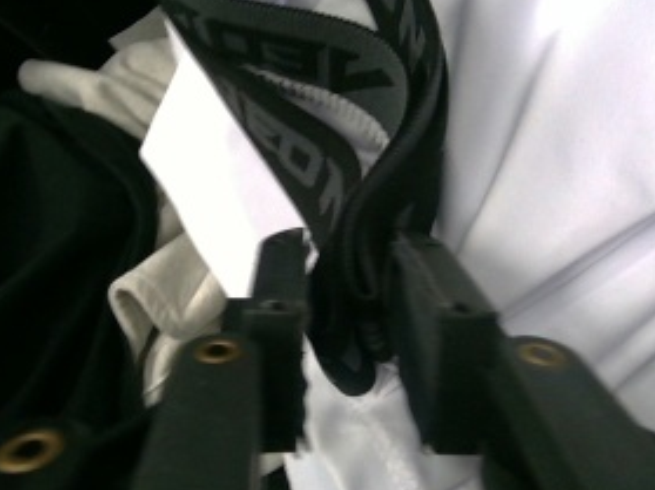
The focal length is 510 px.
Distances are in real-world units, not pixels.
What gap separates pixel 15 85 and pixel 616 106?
1.399 ft

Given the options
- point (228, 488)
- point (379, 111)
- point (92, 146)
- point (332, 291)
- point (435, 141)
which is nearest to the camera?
point (228, 488)

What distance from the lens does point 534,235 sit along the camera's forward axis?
0.120m

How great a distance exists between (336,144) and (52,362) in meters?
0.207

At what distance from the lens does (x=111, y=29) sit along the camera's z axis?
49.7cm

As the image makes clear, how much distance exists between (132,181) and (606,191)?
24.7 cm

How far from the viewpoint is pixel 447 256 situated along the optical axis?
9.1 cm

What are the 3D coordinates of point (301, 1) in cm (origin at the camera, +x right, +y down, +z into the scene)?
(-1.0, -9.5, 19.6)

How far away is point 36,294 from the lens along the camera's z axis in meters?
0.252

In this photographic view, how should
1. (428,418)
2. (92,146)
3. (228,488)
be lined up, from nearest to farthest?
(228,488), (428,418), (92,146)

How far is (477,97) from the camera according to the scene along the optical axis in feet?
0.461

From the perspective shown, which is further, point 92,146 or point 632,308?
point 92,146

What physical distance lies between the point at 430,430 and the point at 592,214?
0.223 ft

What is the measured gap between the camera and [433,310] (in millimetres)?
74

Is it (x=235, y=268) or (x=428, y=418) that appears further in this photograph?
(x=235, y=268)

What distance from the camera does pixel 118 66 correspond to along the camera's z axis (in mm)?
364

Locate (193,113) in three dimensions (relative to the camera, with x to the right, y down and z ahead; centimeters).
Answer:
(-5.5, -5.4, 20.4)

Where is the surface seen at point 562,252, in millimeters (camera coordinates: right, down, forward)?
(52, 1, 116)

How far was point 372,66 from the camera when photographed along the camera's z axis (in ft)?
0.443

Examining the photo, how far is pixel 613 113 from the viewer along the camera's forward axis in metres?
0.121

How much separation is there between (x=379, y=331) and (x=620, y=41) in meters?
0.095

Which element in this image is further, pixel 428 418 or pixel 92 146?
pixel 92 146

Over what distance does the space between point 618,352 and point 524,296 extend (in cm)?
2.1
